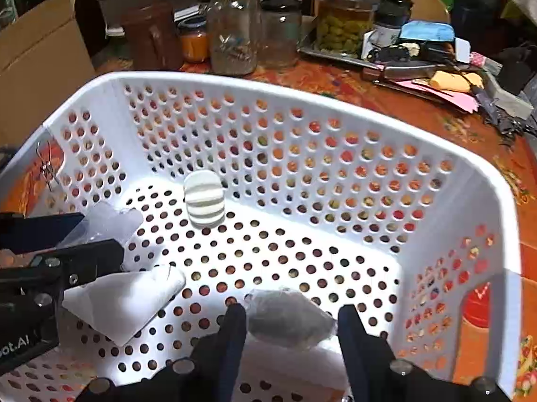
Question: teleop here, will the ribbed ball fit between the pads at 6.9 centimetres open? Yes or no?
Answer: yes

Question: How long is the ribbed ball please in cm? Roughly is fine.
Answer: 5 centimetres

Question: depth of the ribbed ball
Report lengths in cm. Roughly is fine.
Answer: 21 centimetres

